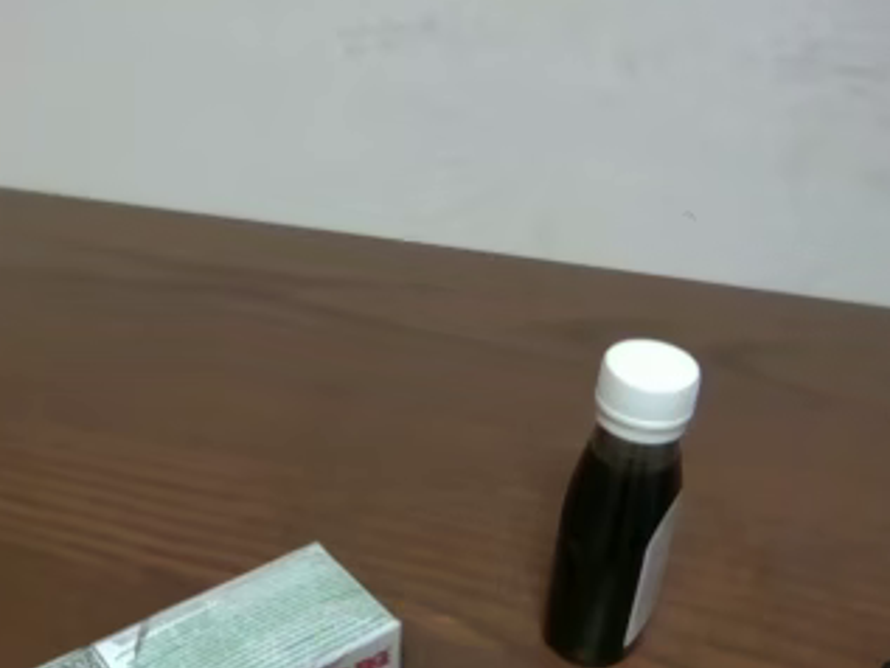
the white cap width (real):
2.9 cm.
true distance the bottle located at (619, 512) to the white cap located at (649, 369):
4.7 cm.
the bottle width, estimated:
3.4 cm.
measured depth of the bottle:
28.7 cm.
